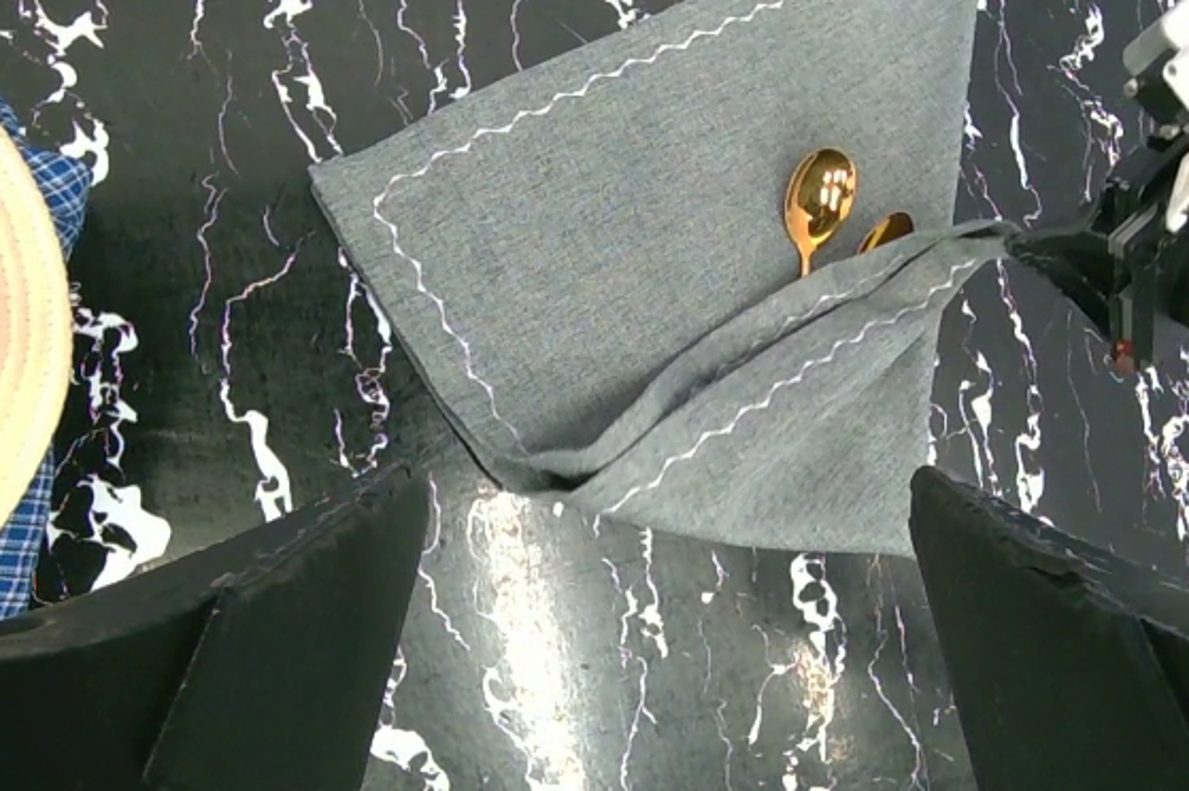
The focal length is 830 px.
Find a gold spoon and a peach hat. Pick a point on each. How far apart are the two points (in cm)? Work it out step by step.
Gold spoon: at (817, 198), depth ≈ 44.4 cm
Peach hat: at (22, 326), depth ≈ 22.6 cm
Offset across the image ≈ 26.7 cm
Depth offset = 44.4 - 22.6 = 21.8 cm
Distance = √(offset across the image² + depth offset²) = √(26.7² + 21.8²) = 34.5 cm
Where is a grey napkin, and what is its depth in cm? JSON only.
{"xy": [596, 241], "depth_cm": 41.0}
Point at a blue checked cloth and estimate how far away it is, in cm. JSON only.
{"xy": [30, 496], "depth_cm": 23.2}
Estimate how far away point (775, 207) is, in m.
0.455
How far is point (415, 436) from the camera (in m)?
0.370
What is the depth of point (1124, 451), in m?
0.552
